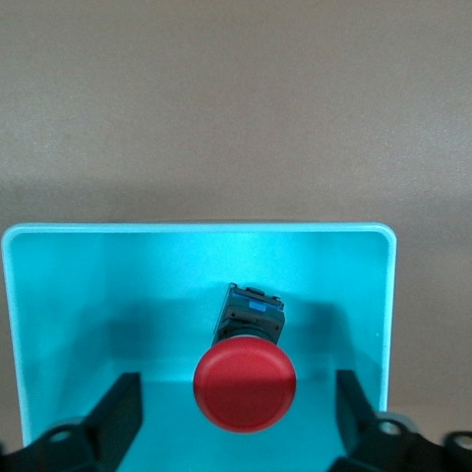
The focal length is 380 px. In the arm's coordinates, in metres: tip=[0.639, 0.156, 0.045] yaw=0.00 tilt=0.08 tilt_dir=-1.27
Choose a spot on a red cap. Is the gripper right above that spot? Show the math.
Red cap: at (244, 383)
Spot straight below the gripper: (239, 384)
Offset right in the picture ≈ 0.003 m
Offset up in the picture ≈ 0.013 m
Picture right, in the arm's axes = (cos(yaw), sin(yaw)) = (cos(0.00), sin(0.00)) = (1.000, 0.000)
Picture up, in the arm's axes = (-sin(yaw), cos(yaw)) = (0.000, 1.000)
Move = offset right × picture right + offset up × picture up = 0.003 × (1.000, 0.000) + 0.013 × (0.000, 1.000) = (0.003, 0.013) m
Goal = tip + move = (0.639, 0.156) + (0.003, 0.013) = (0.642, 0.169) m
Distance to move = √(0.003² + 0.013²) = 0.013 m
Lined up (within 0.02 m)? 0.013 < 0.02, so yes
